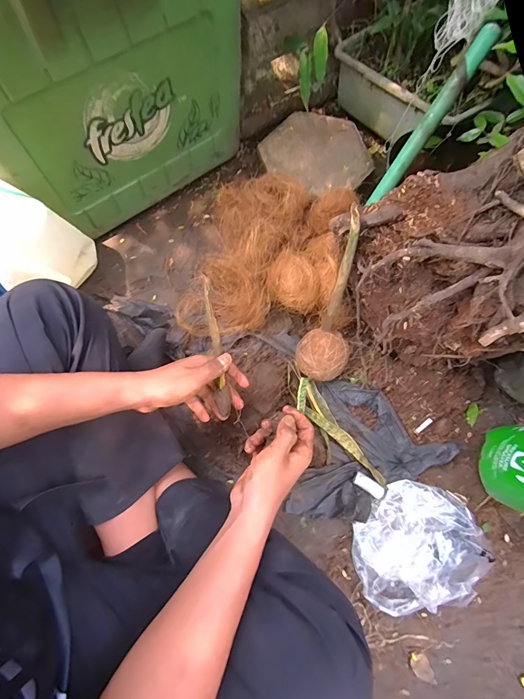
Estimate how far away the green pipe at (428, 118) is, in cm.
55.1
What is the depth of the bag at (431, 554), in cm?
57.5
